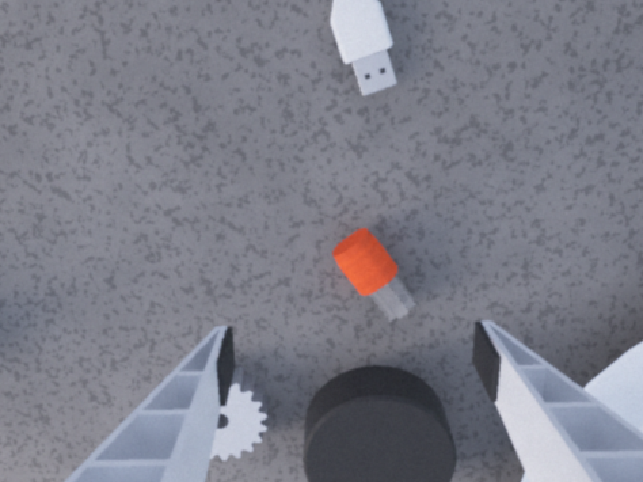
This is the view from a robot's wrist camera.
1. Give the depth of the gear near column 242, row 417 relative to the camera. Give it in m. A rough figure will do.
0.23 m.
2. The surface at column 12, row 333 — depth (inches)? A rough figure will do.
9 in.
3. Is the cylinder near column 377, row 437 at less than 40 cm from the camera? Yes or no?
Yes.
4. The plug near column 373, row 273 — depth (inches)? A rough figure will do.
8 in.
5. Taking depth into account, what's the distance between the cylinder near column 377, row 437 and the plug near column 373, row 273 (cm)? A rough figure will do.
6 cm.
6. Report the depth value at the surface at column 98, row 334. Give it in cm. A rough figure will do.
23 cm.
